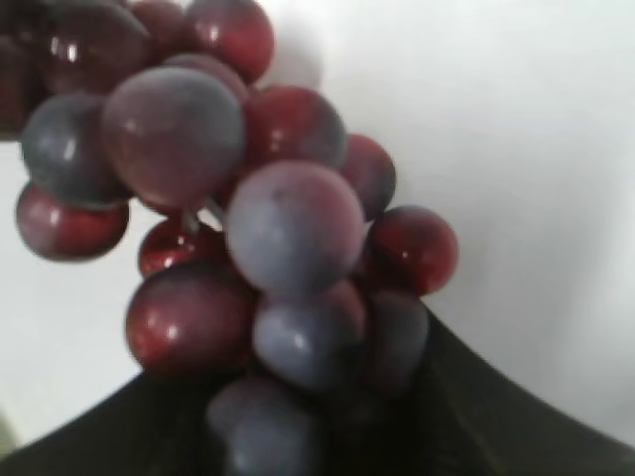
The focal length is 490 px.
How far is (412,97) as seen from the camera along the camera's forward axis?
0.130 meters

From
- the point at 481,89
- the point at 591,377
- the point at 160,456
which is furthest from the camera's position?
the point at 591,377

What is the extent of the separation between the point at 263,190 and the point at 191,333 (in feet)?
0.085

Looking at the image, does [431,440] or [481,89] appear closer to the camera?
[431,440]

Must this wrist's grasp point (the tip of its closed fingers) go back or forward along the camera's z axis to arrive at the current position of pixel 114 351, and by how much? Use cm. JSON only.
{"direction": "forward", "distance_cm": 3.7}

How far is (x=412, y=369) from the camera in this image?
0.085 meters

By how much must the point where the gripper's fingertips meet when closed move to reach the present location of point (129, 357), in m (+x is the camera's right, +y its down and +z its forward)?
(-0.060, 0.019, 0.037)

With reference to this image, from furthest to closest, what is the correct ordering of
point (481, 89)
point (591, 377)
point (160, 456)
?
point (591, 377) > point (481, 89) > point (160, 456)

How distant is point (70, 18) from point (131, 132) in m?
0.031

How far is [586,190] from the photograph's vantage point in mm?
135

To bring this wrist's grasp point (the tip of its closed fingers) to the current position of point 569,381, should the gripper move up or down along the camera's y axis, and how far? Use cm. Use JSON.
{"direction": "down", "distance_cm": 2.4}

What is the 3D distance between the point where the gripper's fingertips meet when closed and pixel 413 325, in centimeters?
3.5

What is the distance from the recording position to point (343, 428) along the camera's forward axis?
80 mm

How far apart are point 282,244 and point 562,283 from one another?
0.111 meters

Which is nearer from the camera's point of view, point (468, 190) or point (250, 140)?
point (250, 140)

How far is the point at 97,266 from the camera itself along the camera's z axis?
150 millimetres

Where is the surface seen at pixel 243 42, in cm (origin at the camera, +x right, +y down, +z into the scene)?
(-1.6, -3.7, 10.2)

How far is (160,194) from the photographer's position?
0.069 meters

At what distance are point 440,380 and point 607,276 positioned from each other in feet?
0.299

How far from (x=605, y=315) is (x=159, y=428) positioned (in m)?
0.132

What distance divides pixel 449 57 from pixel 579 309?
0.272 ft

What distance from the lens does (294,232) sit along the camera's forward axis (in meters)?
0.063

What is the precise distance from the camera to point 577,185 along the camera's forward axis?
5.29 inches

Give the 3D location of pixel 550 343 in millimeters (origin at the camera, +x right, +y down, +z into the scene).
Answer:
(70, 37, 148)

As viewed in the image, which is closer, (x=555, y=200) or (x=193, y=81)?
(x=193, y=81)

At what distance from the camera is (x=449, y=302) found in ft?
0.481

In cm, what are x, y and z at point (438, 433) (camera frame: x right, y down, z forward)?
(1.8, 3.2, 7.3)
